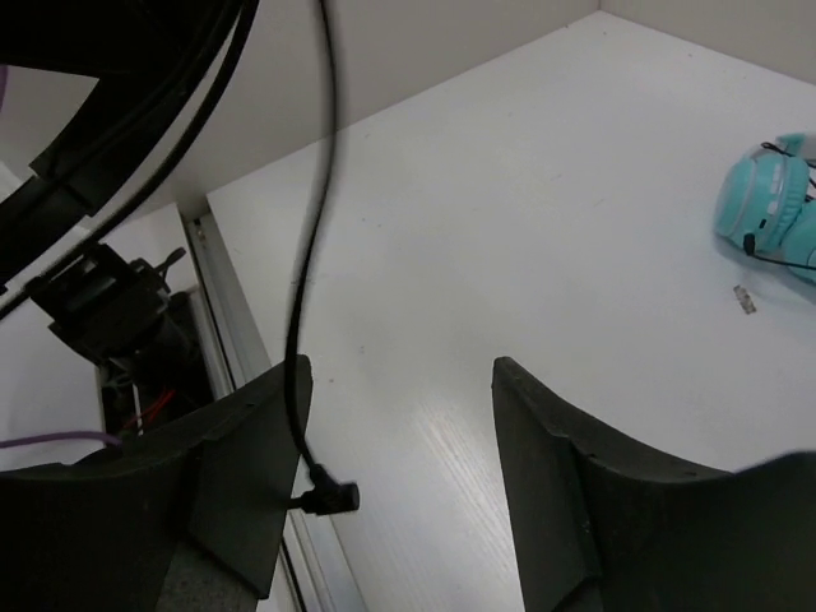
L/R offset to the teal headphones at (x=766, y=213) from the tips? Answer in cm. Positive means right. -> 28.5
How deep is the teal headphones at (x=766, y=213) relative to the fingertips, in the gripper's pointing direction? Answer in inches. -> 9.2
